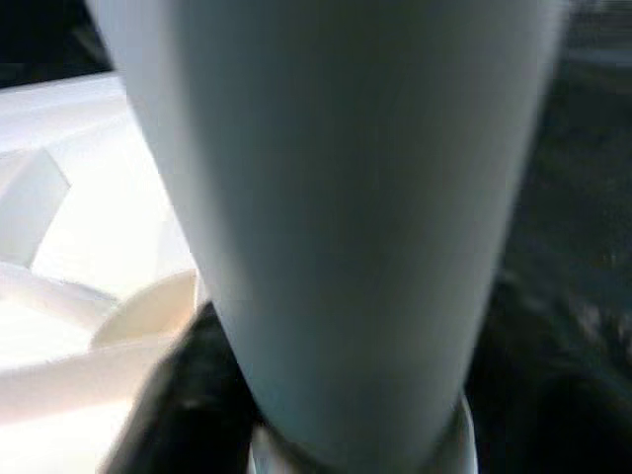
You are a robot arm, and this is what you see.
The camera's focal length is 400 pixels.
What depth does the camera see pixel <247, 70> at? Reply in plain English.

1.6 in from the camera.

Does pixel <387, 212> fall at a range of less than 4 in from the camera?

Yes

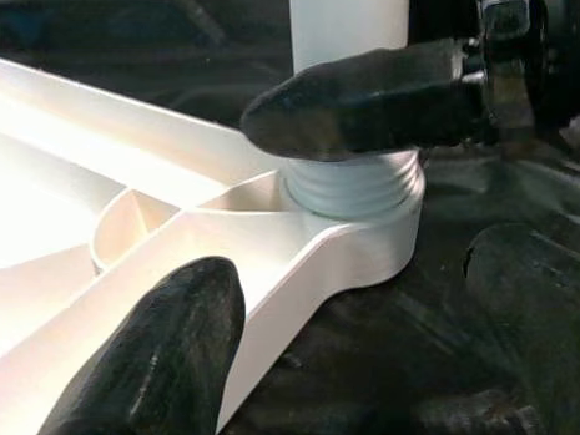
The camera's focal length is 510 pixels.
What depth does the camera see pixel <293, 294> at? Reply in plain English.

5.4 in from the camera.

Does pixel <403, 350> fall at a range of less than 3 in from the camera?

No

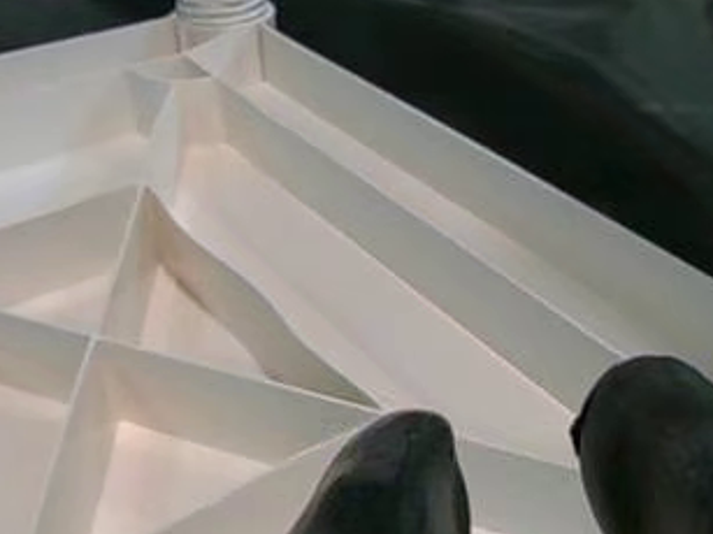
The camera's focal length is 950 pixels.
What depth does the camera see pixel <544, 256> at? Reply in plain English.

12.9 in from the camera.

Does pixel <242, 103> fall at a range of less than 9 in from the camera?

No

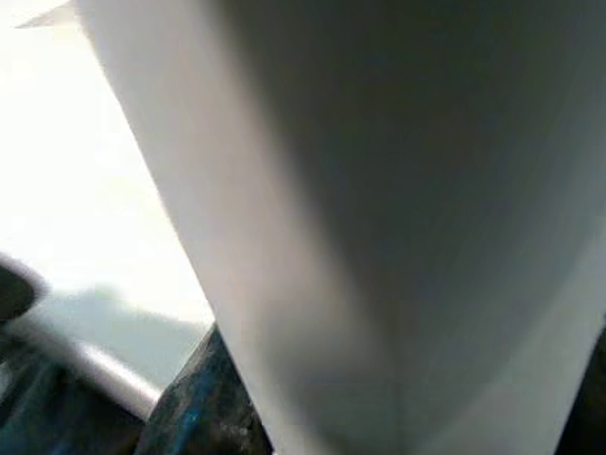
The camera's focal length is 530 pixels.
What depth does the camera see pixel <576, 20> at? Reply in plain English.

1.5 in from the camera.

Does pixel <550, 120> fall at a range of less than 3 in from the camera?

Yes

